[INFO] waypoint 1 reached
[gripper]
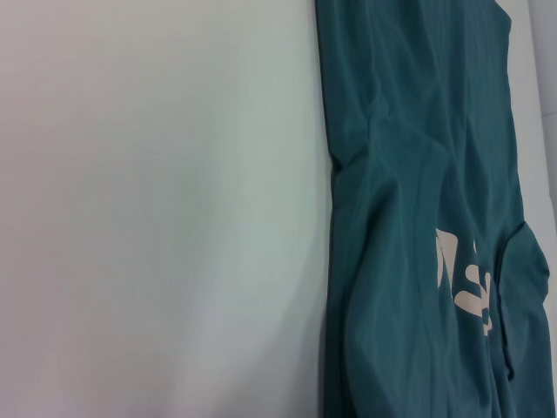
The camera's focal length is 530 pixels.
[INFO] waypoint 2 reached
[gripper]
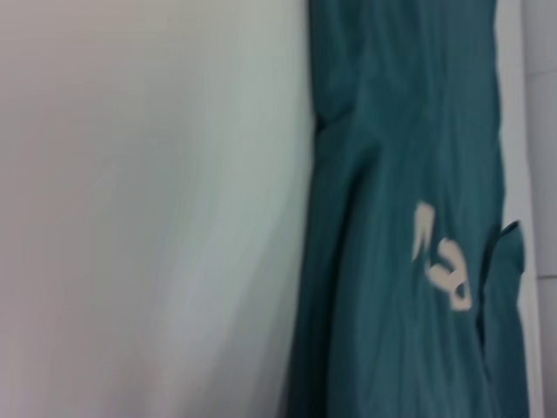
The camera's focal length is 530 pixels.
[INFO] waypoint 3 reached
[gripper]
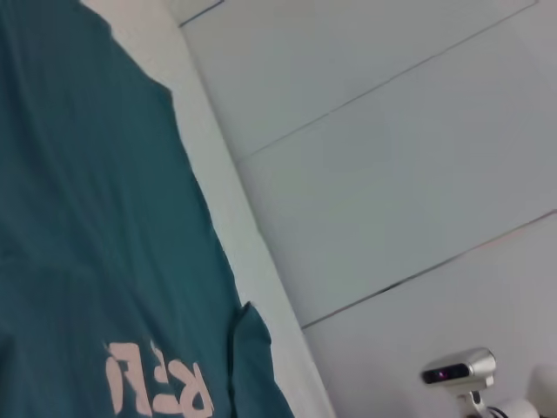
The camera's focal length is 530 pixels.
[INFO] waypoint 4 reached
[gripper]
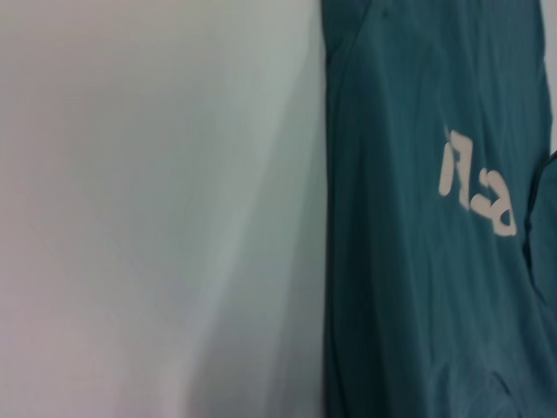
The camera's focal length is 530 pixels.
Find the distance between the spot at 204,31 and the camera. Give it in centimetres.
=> Close to 17.6 cm.
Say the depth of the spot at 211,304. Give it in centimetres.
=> Maybe 16.6 cm.
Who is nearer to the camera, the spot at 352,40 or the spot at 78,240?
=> The spot at 78,240 is the nearer one.
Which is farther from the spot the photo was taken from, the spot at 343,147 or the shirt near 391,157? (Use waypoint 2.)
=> The shirt near 391,157, it's more distant.
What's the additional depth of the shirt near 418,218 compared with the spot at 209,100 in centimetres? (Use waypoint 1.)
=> 14.1 cm behind.
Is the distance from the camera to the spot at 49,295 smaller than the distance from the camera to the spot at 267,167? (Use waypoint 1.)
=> yes
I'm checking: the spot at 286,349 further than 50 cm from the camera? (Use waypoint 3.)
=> yes
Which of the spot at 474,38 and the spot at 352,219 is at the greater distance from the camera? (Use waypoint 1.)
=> The spot at 474,38 is the more distant one.
